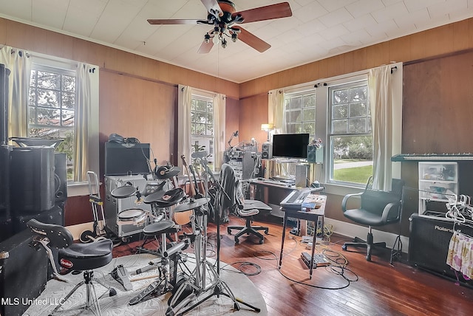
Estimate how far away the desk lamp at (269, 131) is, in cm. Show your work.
Edges: (267, 123), (267, 141)
Real size ≈ 35.5 cm
Apparent size = 141 - 123 = 18 px
Focal length ≈ 230 px
Distance = focal length · real size / apparent size = 230 · 35.5 / 18 = 453.6 cm
